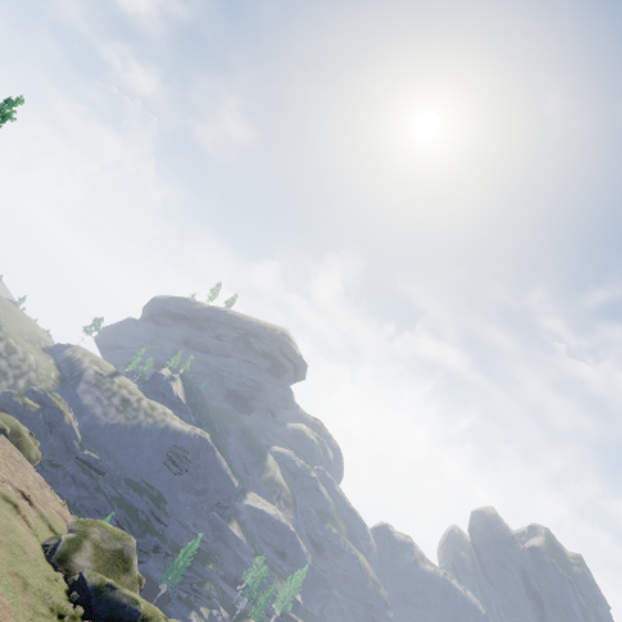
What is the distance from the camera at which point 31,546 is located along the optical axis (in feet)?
136

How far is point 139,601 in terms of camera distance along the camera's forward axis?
124 ft

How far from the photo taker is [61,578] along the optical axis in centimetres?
3997

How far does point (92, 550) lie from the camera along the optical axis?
43.7m

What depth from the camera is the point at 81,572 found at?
39.0 m

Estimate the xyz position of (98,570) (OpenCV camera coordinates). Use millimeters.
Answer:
(-17990, 21070, 42295)

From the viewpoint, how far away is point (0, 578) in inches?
1273

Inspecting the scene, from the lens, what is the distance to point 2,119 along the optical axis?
11.3m

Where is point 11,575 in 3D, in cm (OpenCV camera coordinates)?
(-2046, 1743, 3391)

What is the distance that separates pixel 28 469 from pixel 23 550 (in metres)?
29.2

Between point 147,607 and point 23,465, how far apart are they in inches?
1491

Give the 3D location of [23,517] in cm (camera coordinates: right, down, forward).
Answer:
(-2822, 1949, 4819)

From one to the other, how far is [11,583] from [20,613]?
11.5 ft

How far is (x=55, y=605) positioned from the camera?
34395mm

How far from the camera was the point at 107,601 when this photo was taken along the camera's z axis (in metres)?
36.4
